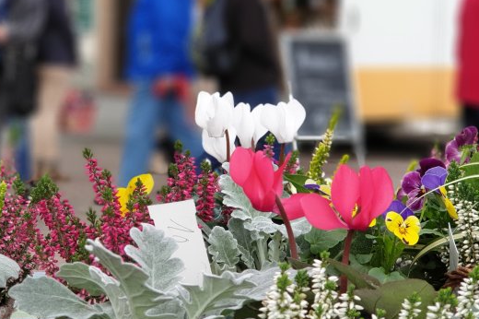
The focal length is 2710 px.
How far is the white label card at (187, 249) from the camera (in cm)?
224.1
